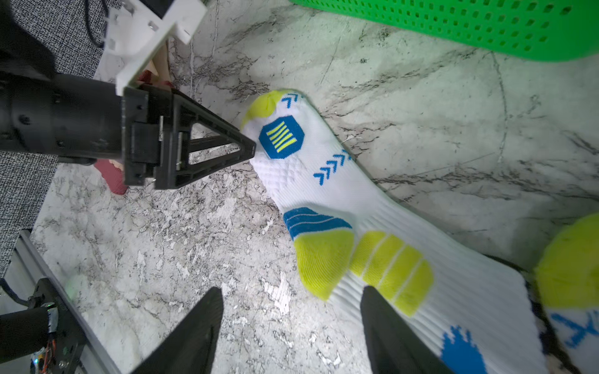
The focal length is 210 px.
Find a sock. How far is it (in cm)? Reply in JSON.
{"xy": [362, 242], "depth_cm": 17.6}
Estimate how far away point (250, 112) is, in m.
0.259
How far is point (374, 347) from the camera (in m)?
0.083
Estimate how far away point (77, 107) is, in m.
0.141
